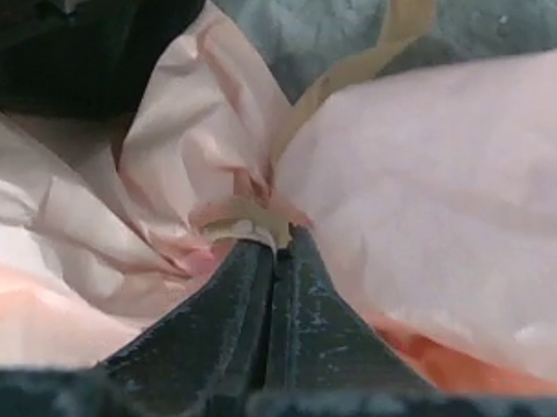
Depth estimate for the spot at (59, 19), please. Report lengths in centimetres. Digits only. 17.6
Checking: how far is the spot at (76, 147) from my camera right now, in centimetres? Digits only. 22.8
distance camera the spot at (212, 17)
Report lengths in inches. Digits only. 9.2
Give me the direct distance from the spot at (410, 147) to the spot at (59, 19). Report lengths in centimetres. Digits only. 10.0
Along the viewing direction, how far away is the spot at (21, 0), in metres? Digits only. 0.163
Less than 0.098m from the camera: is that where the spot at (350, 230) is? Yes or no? no
